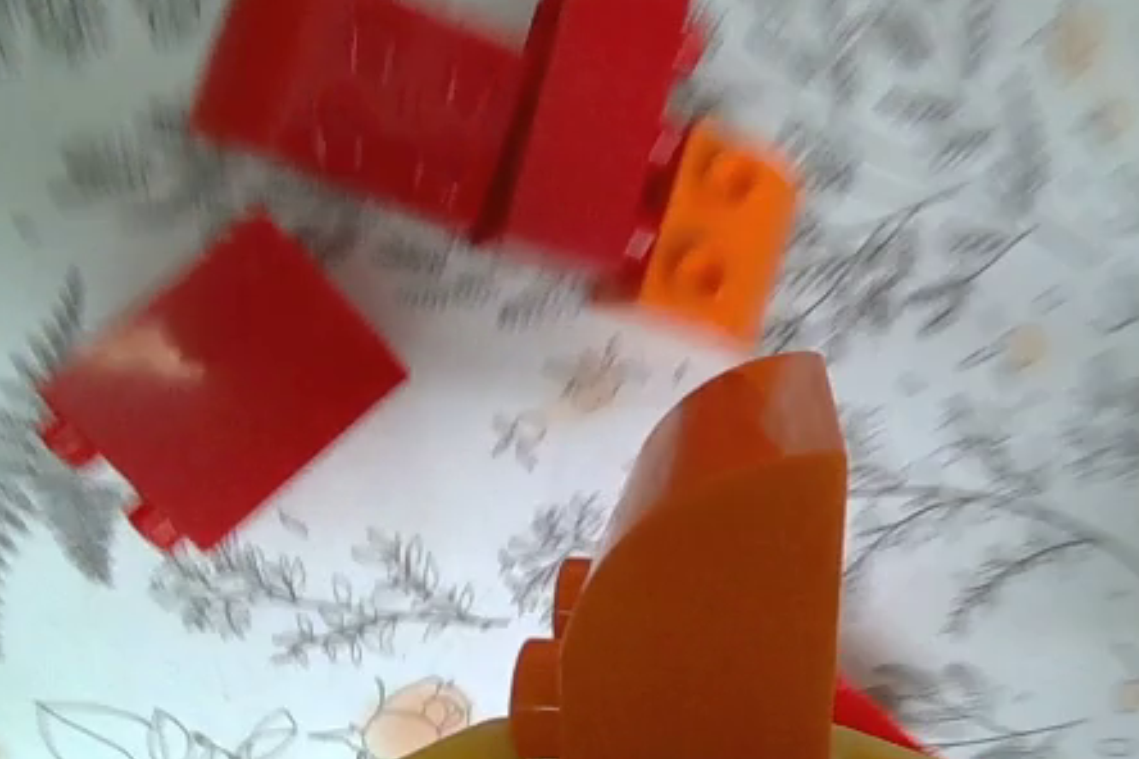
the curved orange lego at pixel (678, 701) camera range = 6.9 centimetres.
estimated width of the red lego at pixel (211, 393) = 3.8 centimetres.
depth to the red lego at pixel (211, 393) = 13.7 centimetres.
